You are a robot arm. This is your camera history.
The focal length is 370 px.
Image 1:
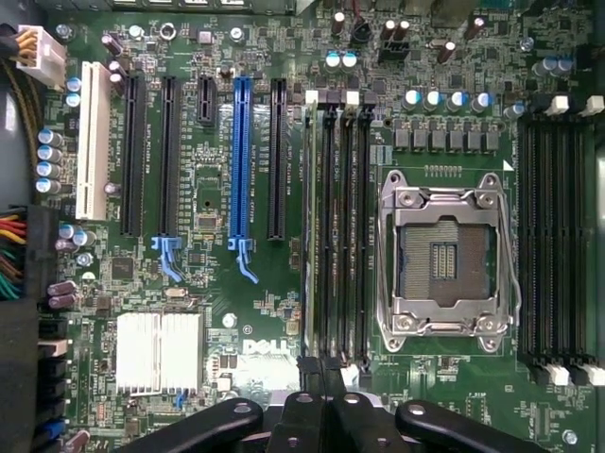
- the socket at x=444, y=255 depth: 212 mm.
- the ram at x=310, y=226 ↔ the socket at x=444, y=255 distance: 78 mm.
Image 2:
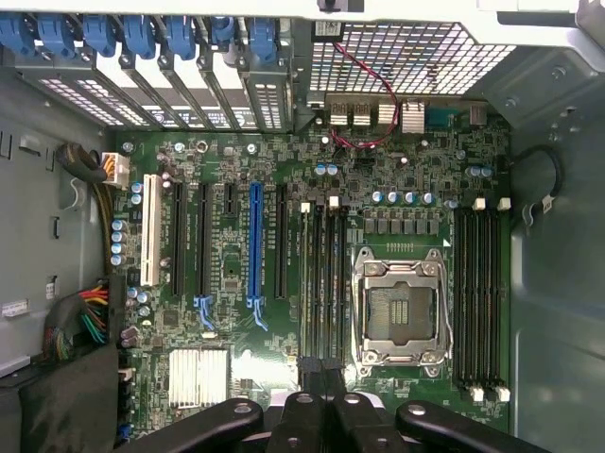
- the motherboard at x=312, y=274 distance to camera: 300 mm.
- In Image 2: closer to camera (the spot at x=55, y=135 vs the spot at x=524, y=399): The spot at x=55, y=135.
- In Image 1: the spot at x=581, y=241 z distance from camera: 214 mm.
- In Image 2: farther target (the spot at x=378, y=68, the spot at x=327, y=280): The spot at x=327, y=280.
